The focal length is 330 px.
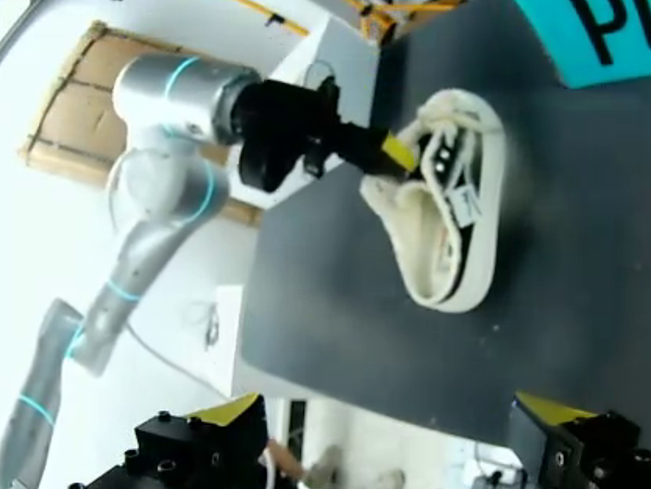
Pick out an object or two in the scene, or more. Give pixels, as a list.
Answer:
- shoe (444, 227)

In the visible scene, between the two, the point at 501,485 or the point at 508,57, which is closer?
the point at 508,57

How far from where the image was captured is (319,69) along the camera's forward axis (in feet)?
1.696

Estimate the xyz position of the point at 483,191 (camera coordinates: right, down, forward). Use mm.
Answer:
(147, -54, 289)

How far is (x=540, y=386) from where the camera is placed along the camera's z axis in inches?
8.35

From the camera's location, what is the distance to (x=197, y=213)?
417mm

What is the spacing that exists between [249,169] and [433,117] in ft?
0.590

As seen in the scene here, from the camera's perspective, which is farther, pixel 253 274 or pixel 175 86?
pixel 253 274

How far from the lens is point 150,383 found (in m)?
1.319

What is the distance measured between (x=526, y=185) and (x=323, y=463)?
166.2 cm

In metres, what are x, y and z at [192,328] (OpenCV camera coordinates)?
(-0.650, 0.378, 1.471)

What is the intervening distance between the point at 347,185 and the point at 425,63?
0.251 m

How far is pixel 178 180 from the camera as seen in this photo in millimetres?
364

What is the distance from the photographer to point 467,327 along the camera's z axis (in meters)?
0.293

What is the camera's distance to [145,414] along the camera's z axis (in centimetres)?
127.4

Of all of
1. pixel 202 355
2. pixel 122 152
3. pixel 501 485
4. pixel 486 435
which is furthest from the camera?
pixel 202 355

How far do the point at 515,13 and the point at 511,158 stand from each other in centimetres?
27.2

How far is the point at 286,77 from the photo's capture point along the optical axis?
726 millimetres
